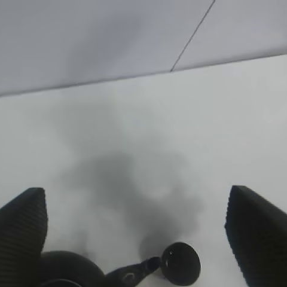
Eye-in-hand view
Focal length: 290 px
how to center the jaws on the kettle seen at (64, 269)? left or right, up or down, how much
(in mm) left: 70mm, then down: 170mm
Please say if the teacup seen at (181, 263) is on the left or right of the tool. right
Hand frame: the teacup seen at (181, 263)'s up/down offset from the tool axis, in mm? down: 236mm
